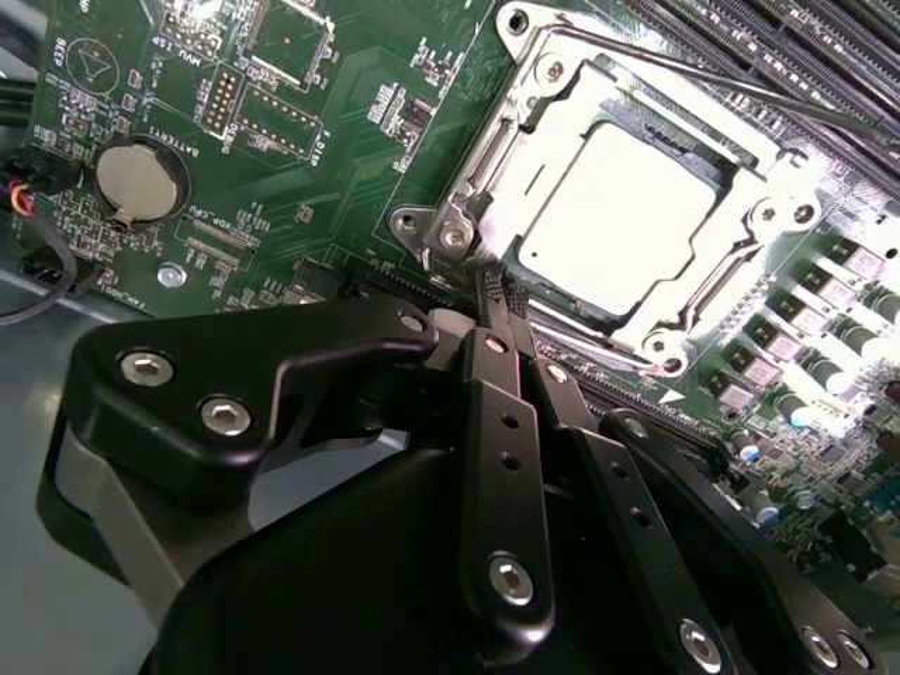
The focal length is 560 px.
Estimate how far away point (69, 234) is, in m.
0.154
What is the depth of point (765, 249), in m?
0.155
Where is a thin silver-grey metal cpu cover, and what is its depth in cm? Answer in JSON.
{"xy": [480, 179], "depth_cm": 14.1}
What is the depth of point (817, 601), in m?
0.086
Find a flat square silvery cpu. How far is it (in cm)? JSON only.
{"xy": [627, 213], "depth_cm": 14.5}
